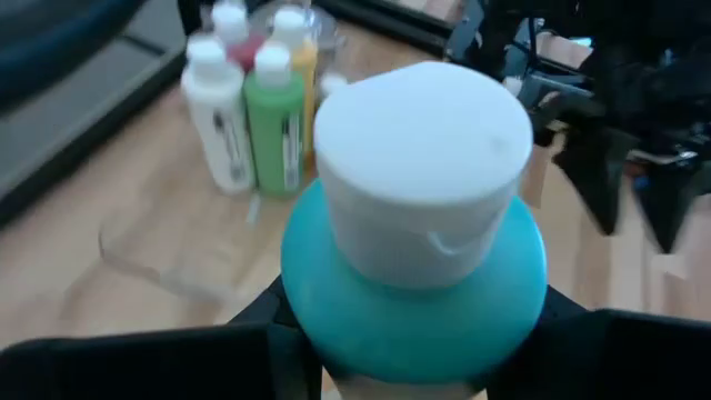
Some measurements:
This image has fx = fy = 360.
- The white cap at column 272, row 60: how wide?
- 0.027 meters
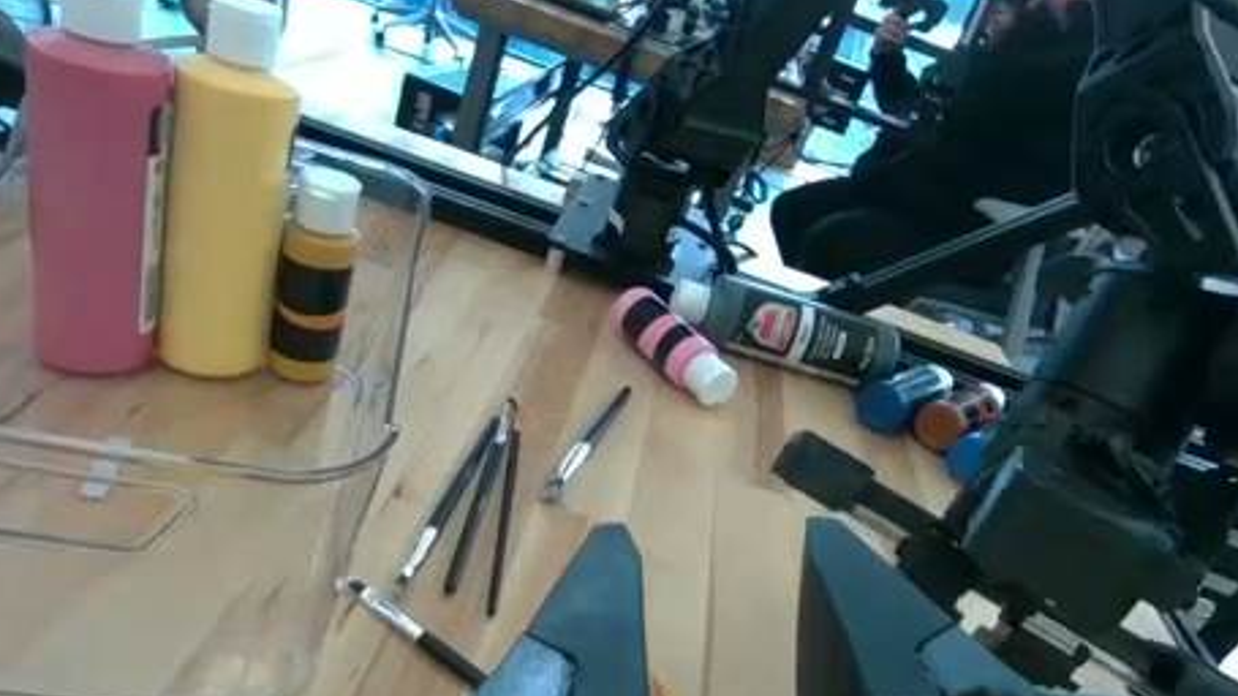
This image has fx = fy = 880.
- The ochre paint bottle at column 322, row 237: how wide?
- 0.032 meters
